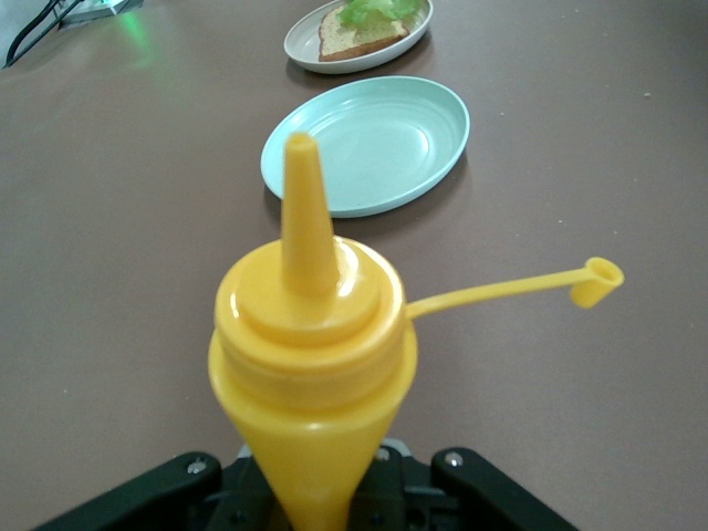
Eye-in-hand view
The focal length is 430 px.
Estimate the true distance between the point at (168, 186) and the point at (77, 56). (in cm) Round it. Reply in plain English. Going straight from the point at (168, 186) to the point at (77, 56) covers 57cm.
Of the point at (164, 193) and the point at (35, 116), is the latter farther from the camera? yes
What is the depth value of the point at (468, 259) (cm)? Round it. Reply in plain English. The distance from the camera to the point at (468, 259) is 32cm.
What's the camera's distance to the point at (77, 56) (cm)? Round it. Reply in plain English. The point at (77, 56) has a depth from the camera of 82cm.
